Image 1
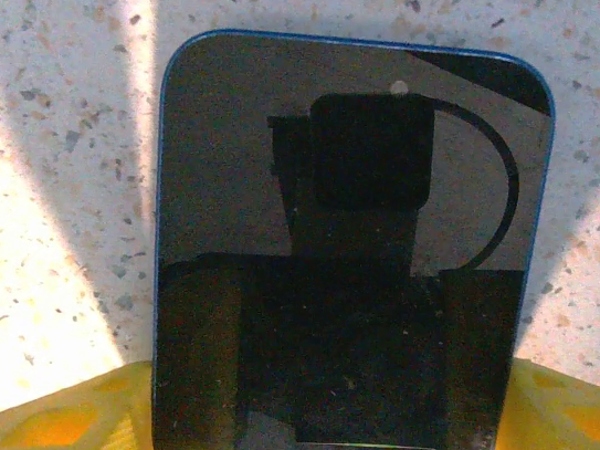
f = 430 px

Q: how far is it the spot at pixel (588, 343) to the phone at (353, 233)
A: approximately 0.060 metres
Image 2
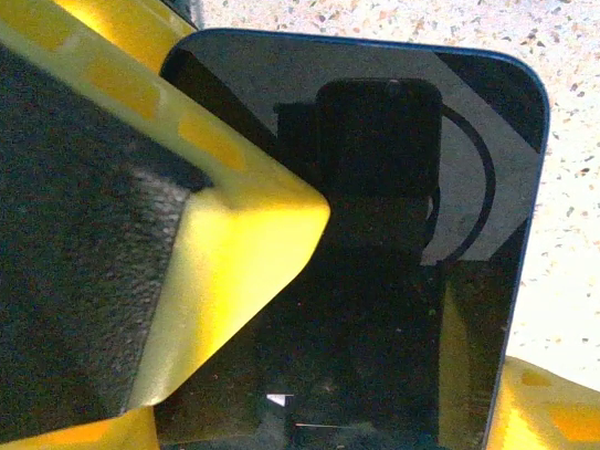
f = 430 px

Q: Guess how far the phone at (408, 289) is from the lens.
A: approximately 0.080 metres
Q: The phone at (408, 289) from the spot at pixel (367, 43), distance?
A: approximately 0.044 metres
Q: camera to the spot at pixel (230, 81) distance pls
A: approximately 0.078 metres
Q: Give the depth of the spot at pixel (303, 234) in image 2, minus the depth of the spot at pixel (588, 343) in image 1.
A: -0.023 metres
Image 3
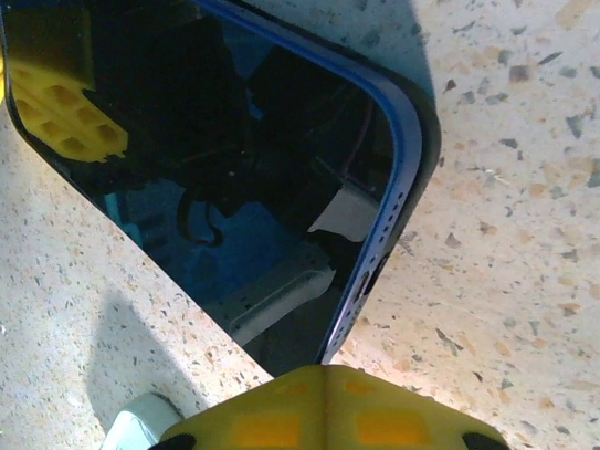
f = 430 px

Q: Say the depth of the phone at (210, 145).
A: approximately 0.105 metres
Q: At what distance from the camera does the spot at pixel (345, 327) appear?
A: approximately 0.100 metres
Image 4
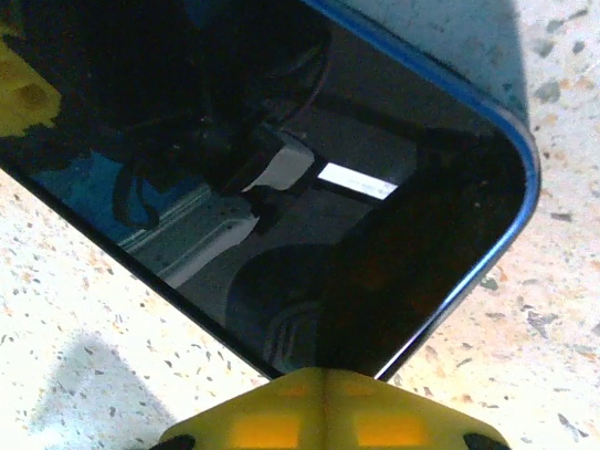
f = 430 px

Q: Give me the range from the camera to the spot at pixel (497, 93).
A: approximately 0.071 metres
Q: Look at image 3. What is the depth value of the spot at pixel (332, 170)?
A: approximately 0.088 metres
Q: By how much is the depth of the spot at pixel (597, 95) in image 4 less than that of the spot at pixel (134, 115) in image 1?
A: 0.024 metres
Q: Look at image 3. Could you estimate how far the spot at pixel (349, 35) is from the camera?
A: approximately 0.088 metres
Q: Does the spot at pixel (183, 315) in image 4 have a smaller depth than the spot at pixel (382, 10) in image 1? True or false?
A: false
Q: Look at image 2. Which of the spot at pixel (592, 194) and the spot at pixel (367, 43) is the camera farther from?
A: the spot at pixel (592, 194)
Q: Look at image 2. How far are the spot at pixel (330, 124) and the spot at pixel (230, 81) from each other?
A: approximately 0.020 metres
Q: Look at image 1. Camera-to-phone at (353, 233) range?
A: approximately 0.079 metres
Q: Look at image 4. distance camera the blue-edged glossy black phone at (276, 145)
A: approximately 0.086 metres
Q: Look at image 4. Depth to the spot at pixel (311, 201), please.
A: approximately 0.086 metres
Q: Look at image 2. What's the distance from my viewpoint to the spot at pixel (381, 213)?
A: approximately 0.078 metres
